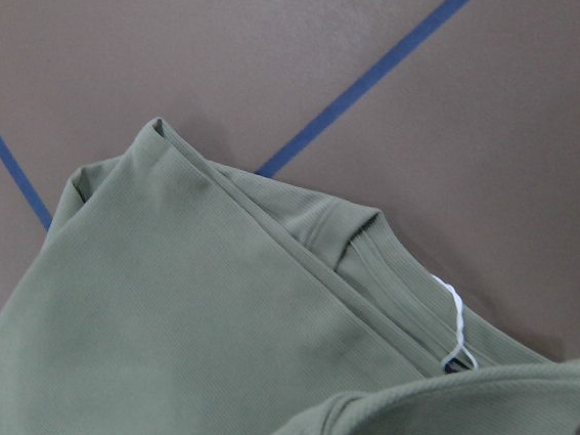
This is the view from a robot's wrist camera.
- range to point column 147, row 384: 12.2 in
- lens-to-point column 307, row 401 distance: 11.1 in
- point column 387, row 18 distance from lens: 11.5 in
